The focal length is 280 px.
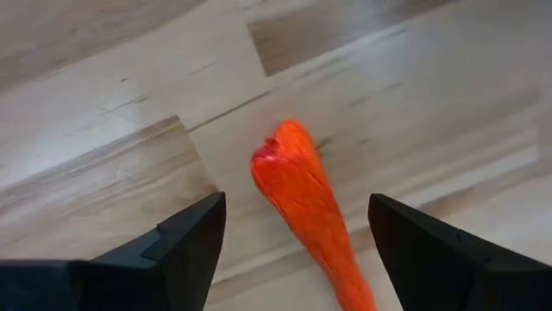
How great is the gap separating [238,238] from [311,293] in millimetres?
57

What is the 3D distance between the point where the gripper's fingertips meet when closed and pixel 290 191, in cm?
0.8

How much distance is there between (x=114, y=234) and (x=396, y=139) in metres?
0.139

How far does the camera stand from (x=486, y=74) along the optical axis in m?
0.121

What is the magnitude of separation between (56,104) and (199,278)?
0.088 metres

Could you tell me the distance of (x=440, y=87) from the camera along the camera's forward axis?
12.1cm

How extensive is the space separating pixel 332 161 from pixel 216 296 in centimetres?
9.7

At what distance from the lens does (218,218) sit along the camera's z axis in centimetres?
9.4

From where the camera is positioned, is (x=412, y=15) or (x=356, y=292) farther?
(x=356, y=292)

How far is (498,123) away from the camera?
5.14 inches

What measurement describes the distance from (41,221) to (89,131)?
0.167 ft

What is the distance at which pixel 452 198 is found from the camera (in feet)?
0.472

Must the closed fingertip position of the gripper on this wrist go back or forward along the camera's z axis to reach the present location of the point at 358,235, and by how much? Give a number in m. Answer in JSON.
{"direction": "forward", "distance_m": 0.037}

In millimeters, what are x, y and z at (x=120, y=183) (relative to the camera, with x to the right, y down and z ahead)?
(-69, 11, 121)

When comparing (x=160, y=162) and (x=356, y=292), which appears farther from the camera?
(x=356, y=292)

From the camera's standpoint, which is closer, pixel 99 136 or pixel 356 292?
pixel 99 136

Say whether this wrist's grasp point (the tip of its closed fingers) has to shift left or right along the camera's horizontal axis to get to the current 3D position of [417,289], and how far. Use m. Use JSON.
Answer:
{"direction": "right", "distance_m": 0.029}

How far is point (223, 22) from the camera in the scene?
0.102 metres

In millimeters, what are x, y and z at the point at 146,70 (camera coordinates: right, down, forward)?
(-50, -33, 106)

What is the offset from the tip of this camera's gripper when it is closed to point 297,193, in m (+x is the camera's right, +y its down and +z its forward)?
(-0.002, -0.005, 0.004)

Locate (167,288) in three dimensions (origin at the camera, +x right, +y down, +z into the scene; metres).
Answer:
(-0.024, 0.029, 0.061)

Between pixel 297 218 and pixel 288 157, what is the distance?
0.088ft

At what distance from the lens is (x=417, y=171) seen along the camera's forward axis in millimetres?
135

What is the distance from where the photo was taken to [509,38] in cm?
11.6

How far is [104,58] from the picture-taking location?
102 mm
